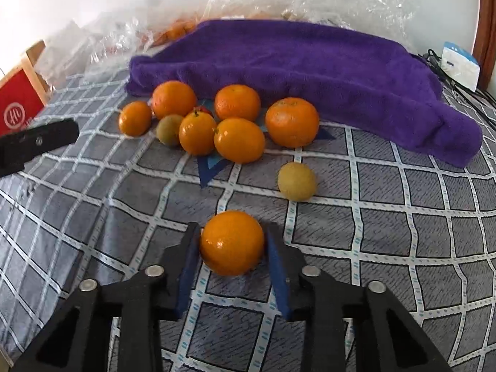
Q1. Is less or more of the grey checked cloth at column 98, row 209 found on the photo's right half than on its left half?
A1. less

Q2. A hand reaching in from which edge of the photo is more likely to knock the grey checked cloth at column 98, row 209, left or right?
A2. left

